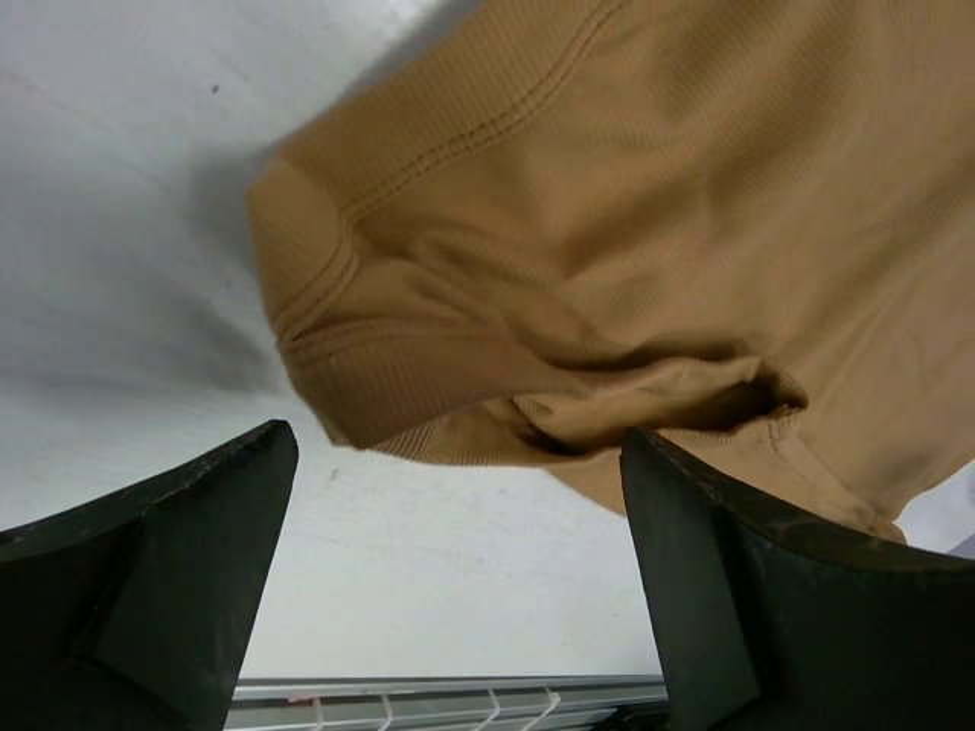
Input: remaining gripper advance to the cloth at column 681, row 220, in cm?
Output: 5.8 cm.
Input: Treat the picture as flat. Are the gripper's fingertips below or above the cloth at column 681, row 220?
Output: Below.
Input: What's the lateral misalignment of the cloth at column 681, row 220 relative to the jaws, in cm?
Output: Right by 6.3 cm.
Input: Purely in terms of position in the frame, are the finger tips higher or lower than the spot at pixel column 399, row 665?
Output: Higher.
